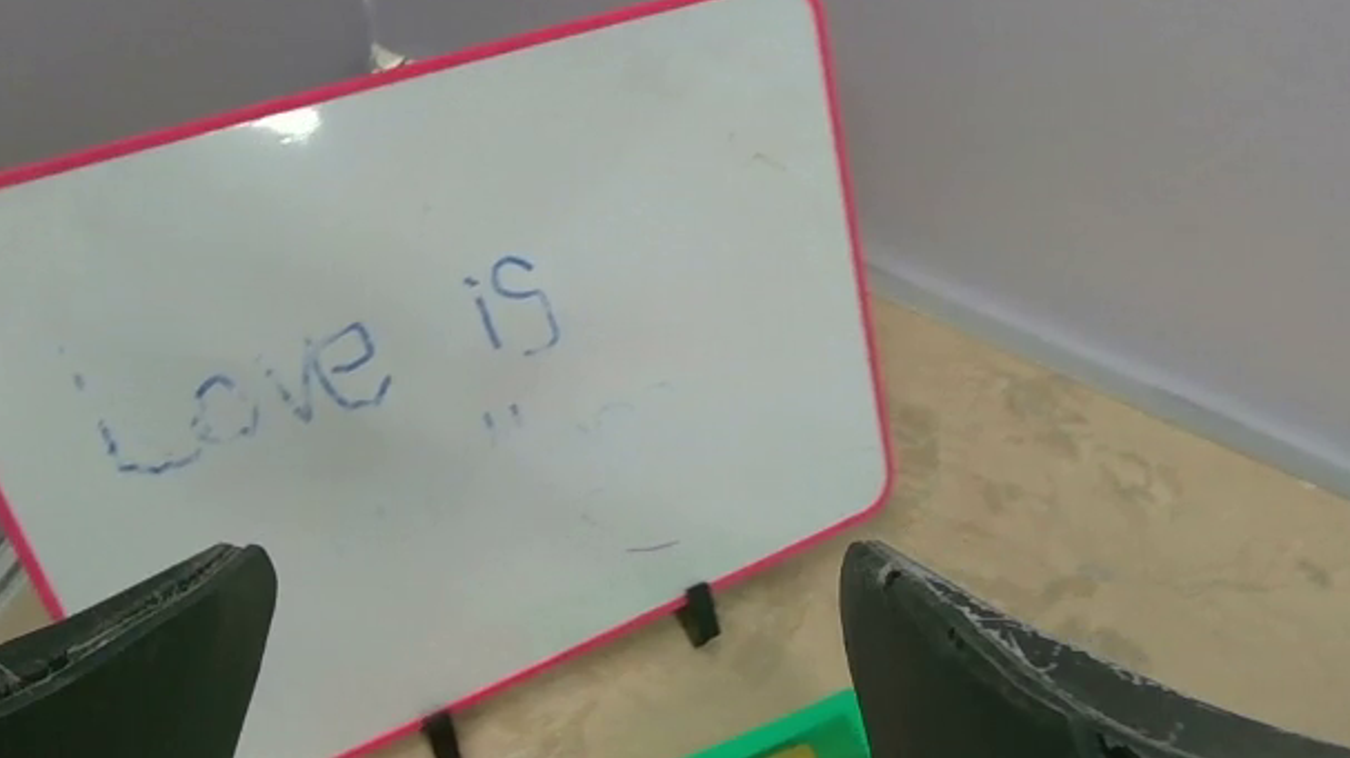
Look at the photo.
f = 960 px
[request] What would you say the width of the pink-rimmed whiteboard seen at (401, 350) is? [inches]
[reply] approximately 11.6 in
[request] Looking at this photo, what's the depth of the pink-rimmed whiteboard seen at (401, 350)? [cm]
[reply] approximately 42.4 cm
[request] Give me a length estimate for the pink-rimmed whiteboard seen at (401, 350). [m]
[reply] approximately 0.417 m
